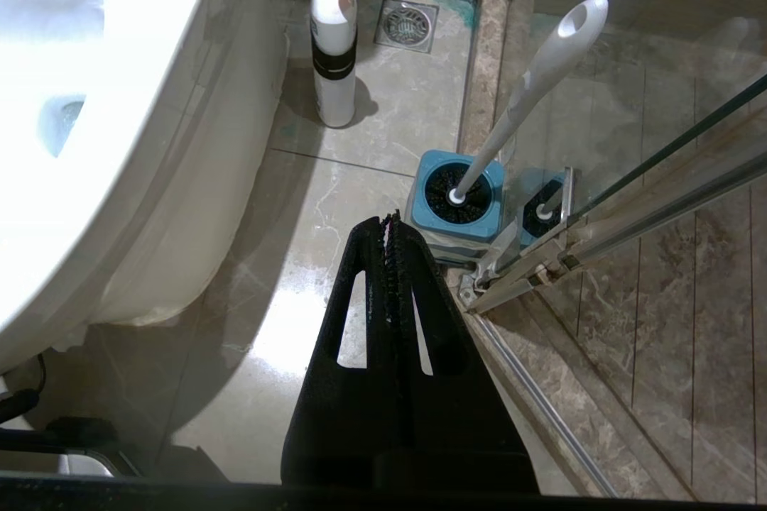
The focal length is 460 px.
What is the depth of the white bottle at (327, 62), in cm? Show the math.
Real size ≈ 5.5 cm
Endpoints: (313, 62), (354, 63)
Size in pixels = sqrt((354 - 313)^2 + (63 - 62)^2) = 41 px
Depth = focal length * real size / size in pixels = 460 * 5.5 / 41 = 61.7 cm
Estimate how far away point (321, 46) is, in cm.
58.1
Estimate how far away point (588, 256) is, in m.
0.34
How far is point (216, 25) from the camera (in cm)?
36.5
